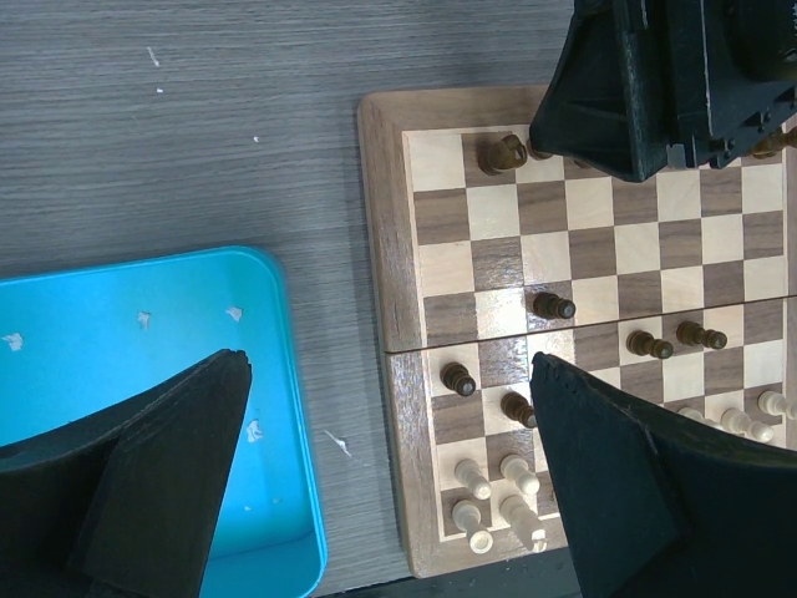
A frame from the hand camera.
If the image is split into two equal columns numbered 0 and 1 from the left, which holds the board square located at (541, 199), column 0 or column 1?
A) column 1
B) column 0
A) column 1
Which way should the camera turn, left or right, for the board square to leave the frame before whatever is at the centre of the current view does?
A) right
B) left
B) left
